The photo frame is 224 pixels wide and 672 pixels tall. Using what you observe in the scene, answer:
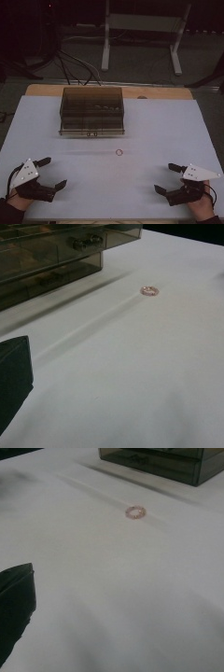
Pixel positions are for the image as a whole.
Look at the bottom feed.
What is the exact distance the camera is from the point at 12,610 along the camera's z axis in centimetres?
7.0

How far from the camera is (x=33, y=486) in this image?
0.361 m

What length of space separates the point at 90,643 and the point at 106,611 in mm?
28

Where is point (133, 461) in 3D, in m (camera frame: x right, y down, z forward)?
(0.038, -0.179, 0.367)

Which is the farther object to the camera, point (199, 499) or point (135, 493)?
point (135, 493)

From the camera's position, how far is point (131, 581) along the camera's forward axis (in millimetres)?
182

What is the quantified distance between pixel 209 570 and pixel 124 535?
0.097 meters

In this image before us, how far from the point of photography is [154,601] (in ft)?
0.539

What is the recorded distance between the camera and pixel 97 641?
0.476 feet

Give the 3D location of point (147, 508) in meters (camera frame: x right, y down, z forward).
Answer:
(0.048, -0.069, 0.268)

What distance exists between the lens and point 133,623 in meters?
0.152

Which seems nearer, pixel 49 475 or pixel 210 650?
pixel 210 650

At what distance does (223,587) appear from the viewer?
166 millimetres

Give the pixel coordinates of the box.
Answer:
(175, 459)

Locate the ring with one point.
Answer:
(135, 512)

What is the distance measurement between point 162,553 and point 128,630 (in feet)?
0.289

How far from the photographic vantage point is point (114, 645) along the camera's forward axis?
142 mm

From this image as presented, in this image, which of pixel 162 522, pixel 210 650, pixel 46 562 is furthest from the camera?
pixel 162 522

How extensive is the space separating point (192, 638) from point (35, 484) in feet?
1.156
